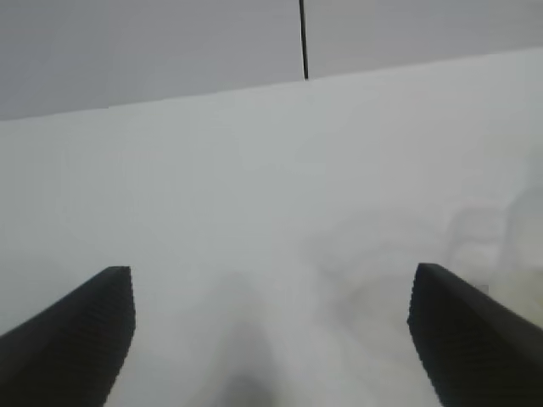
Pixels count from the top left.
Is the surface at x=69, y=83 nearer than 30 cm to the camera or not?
No.
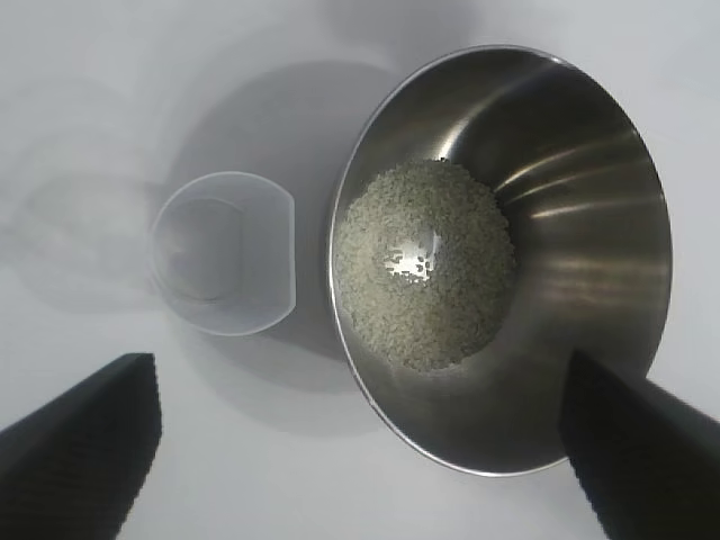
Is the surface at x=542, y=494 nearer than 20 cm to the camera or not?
No.
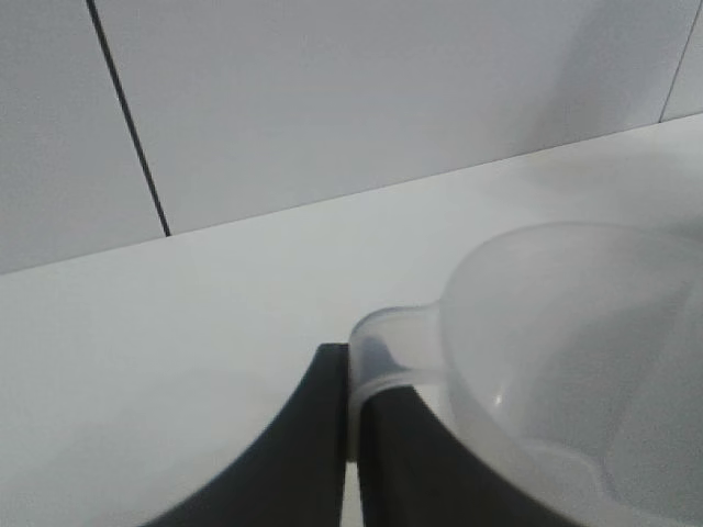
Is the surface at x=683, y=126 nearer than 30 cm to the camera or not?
No.
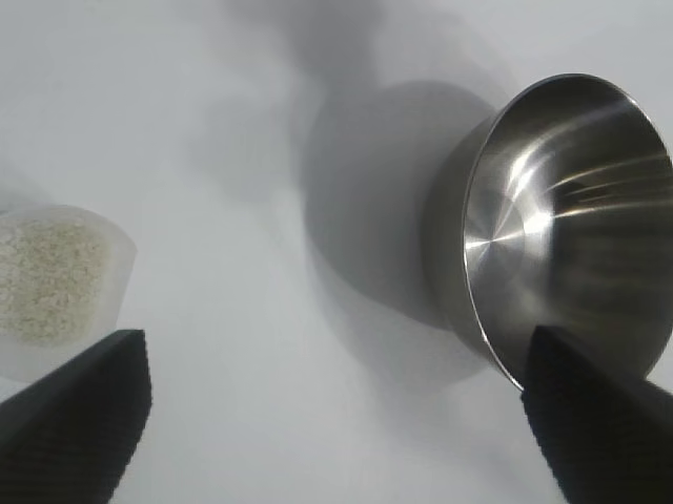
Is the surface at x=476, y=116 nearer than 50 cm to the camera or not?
Yes.
